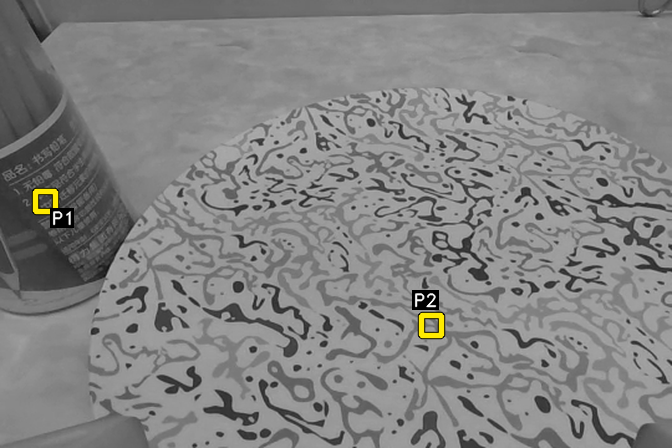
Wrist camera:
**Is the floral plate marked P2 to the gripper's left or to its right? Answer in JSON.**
{"value": "right"}

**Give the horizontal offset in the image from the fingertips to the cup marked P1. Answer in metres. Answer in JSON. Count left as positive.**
{"left_m": 0.12}

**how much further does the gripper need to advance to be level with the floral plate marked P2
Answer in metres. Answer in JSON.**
{"value_m": 0.09}

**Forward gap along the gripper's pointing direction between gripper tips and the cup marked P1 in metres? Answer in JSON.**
{"value_m": 0.09}

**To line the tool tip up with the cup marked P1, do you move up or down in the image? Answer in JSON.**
{"value": "up"}

